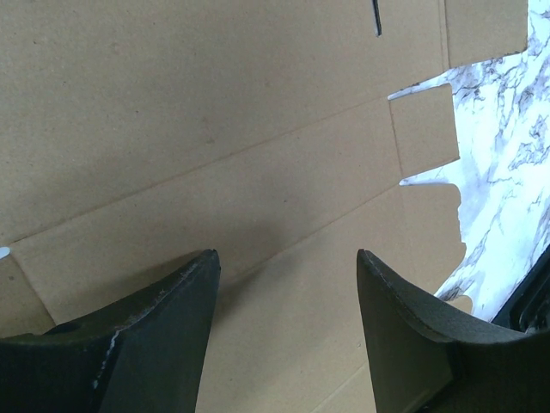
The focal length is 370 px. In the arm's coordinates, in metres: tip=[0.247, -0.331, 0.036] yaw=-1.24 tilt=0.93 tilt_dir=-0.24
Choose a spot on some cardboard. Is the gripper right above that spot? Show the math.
Cardboard: at (175, 128)
Going straight down, the gripper lands at: (259, 248)
Offset right in the image ≈ -0.035 m
Offset up in the image ≈ 0.050 m
Image right, in the arm's axes = (cos(yaw), sin(yaw)) = (cos(-1.24), sin(-1.24)) = (0.325, -0.946)
Image up, in the arm's axes = (-sin(yaw), cos(yaw)) = (0.946, 0.325)
Move = offset right * image right + offset up * image up = -0.035 * (0.325, -0.946) + 0.050 * (0.946, 0.325) = (0.036, 0.049) m
New position = tip + move = (0.247, -0.331) + (0.036, 0.049) = (0.283, -0.282) m
Length of the move = sqrt(0.036^2 + 0.049^2) = 0.061 m
Lined up (within 0.02 m)? 0.061 >= 0.02, so no
